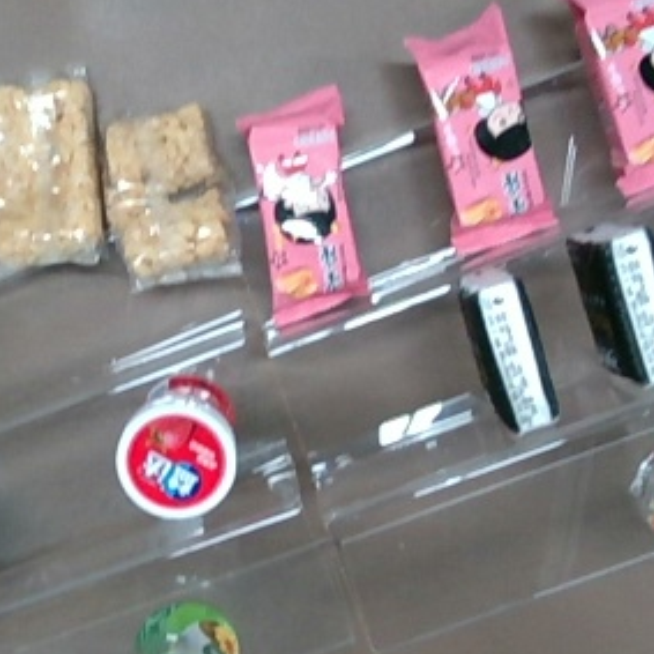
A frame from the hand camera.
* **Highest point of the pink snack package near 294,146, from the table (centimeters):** 7
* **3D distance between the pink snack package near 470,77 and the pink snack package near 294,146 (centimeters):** 10
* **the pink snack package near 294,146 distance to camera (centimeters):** 48
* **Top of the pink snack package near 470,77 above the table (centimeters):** 7
